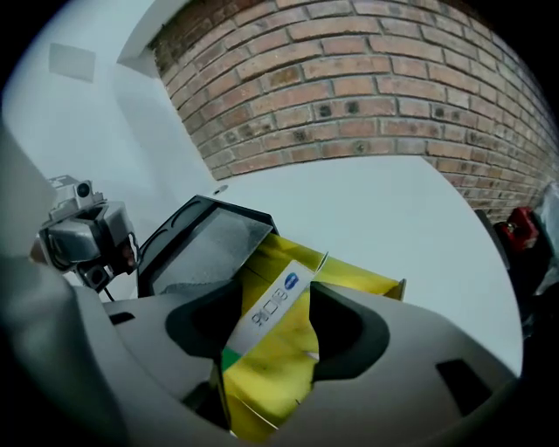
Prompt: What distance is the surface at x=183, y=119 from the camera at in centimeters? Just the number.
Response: 38.6

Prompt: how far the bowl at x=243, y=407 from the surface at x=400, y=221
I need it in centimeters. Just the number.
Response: Not in frame

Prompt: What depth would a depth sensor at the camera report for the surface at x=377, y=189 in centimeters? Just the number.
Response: 25.1

